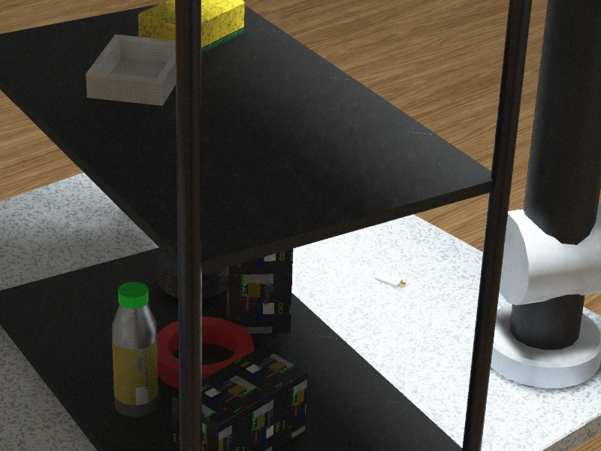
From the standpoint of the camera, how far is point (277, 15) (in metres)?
4.32

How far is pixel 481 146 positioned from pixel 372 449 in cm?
218.3

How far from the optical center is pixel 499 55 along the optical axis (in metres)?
4.12

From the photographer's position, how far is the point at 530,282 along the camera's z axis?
1.58m

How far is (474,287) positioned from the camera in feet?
5.99

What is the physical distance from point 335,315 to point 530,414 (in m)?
0.27

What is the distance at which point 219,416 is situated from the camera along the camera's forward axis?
4.750 feet

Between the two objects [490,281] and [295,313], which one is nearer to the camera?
[490,281]

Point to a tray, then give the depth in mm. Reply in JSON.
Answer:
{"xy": [134, 71], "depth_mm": 1538}

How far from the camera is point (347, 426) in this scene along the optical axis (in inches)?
61.44

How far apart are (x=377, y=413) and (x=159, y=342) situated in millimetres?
249

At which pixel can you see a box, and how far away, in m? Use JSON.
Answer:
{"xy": [250, 404], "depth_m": 1.465}

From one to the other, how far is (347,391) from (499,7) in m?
2.97

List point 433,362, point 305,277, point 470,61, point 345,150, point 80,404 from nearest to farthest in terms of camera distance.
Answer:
point 345,150 < point 80,404 < point 433,362 < point 305,277 < point 470,61

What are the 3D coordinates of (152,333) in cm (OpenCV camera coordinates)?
(-14.9, 10.8, 152.5)

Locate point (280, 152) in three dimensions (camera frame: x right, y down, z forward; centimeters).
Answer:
(-1.8, -6.7, 139.7)

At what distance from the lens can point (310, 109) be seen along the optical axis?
1479 millimetres

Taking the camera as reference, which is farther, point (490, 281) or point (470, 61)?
point (470, 61)

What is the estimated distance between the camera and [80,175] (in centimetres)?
204.0
